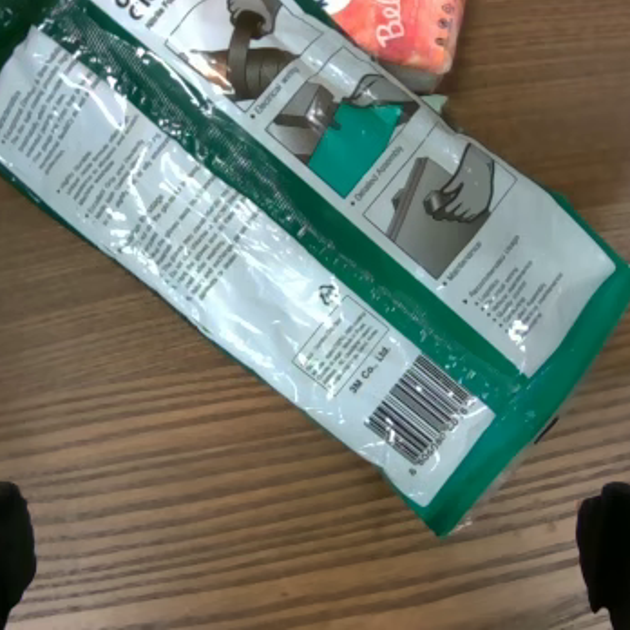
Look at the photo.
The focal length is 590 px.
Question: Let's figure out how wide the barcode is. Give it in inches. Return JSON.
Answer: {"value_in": 1.4}

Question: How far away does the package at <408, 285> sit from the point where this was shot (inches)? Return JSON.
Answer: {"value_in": 8.9}

